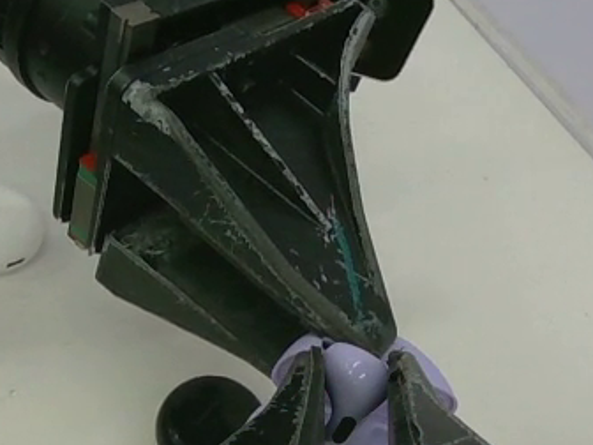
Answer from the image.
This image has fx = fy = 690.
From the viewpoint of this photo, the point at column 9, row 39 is 0.21 m away.
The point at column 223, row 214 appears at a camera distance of 0.16 m.
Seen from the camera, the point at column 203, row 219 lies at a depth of 0.16 m.
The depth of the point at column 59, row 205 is 0.20 m.
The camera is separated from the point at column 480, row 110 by 0.59 m.
